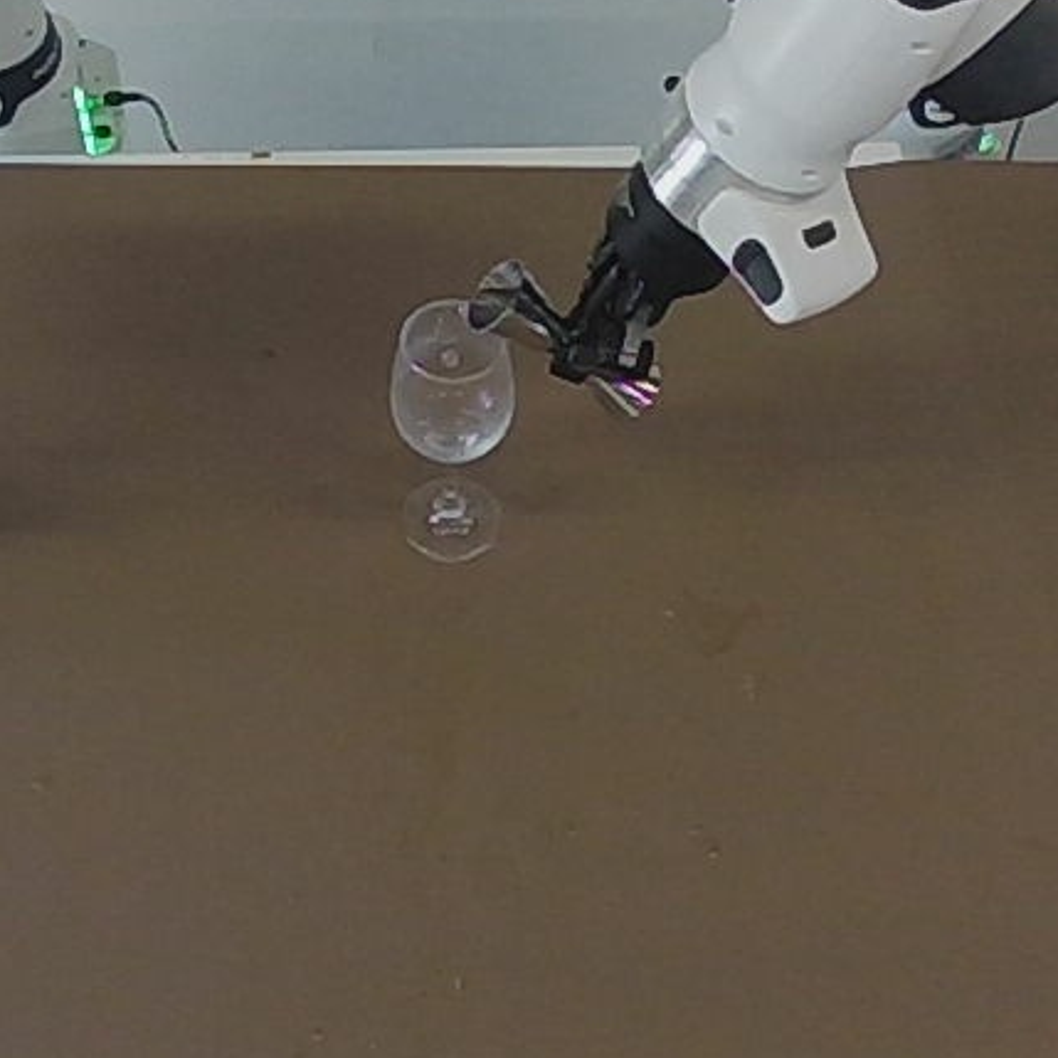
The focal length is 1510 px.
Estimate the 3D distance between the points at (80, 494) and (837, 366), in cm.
56.0
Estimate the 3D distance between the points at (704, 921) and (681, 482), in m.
0.315
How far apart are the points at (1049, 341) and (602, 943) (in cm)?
58.1
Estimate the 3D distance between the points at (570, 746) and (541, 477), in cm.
20.7
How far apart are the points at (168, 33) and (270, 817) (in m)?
1.258
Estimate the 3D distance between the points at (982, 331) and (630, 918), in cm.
53.7
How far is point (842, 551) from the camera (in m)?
1.038
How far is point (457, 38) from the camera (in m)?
1.927
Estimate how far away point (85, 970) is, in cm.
86.1
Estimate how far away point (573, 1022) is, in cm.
85.1
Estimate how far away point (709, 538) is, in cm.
104.3
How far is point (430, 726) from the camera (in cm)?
95.6
